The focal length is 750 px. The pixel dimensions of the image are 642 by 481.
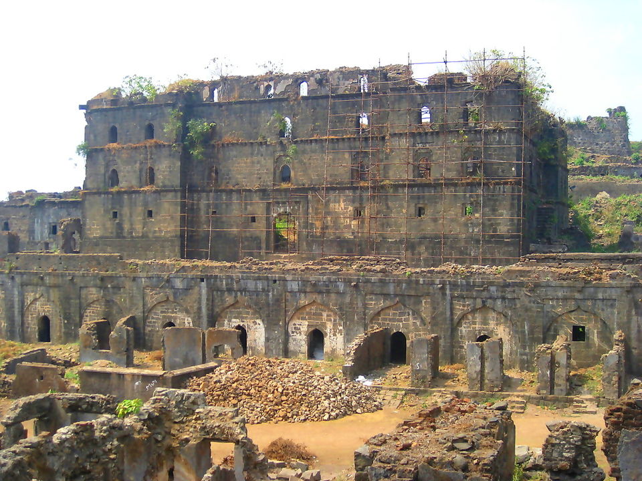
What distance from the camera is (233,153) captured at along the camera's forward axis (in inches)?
1433

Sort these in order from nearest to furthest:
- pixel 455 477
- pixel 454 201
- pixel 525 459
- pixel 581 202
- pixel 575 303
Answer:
pixel 455 477 < pixel 525 459 < pixel 575 303 < pixel 454 201 < pixel 581 202

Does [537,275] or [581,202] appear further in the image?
[581,202]

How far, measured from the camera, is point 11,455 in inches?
489

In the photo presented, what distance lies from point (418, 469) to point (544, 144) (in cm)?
2471

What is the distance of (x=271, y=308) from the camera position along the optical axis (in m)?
29.7

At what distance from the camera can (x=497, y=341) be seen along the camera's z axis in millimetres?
23078

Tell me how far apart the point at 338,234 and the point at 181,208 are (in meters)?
8.15

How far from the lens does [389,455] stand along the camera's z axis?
43.1 ft

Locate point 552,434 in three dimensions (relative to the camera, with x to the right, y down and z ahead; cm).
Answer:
(446, 375, 1456)

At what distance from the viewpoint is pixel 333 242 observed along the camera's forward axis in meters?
33.8

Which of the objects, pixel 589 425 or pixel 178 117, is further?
pixel 178 117

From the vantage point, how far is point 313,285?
28875mm

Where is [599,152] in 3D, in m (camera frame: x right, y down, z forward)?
(18.97, -5.99, 51.34)

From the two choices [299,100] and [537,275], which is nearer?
[537,275]

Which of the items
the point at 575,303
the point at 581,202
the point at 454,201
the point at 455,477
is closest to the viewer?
the point at 455,477

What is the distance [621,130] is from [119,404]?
44644mm

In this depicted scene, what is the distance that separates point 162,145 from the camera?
3703 centimetres

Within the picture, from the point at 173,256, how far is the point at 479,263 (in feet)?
48.1

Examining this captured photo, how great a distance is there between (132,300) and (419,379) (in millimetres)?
14423

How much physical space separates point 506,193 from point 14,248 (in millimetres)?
25241

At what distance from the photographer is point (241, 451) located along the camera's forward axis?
14.5 metres

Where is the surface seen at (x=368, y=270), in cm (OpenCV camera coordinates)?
(176, 114, 2819)
